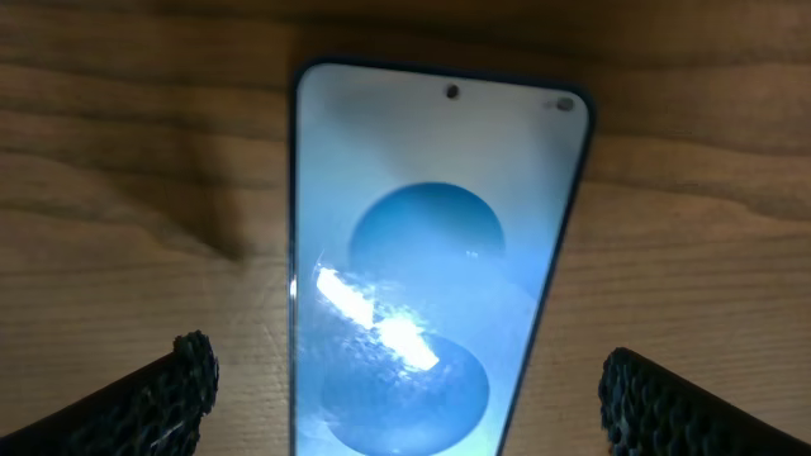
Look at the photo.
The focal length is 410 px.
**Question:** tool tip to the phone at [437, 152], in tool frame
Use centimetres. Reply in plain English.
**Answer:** Go 0.8cm to the right, 4.4cm up and 3.0cm forward.

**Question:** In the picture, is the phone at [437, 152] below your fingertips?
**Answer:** No.

